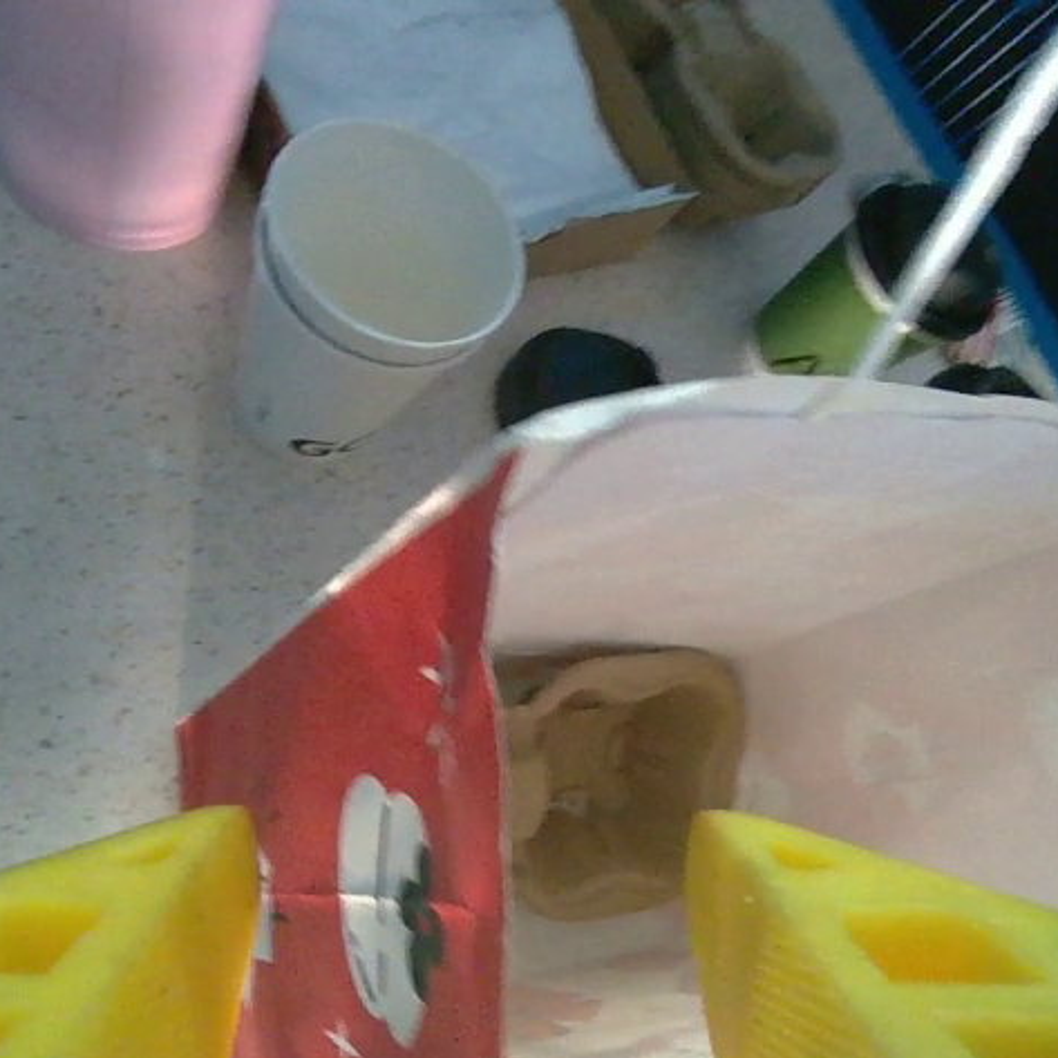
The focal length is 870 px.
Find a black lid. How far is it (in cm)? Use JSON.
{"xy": [575, 370], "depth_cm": 41.9}
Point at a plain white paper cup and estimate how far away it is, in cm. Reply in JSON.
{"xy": [359, 291], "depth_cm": 35.0}
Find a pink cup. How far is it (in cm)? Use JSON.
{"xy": [124, 112], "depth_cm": 30.7}
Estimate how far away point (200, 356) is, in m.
0.377
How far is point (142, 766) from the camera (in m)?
0.316
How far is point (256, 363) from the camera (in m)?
0.321
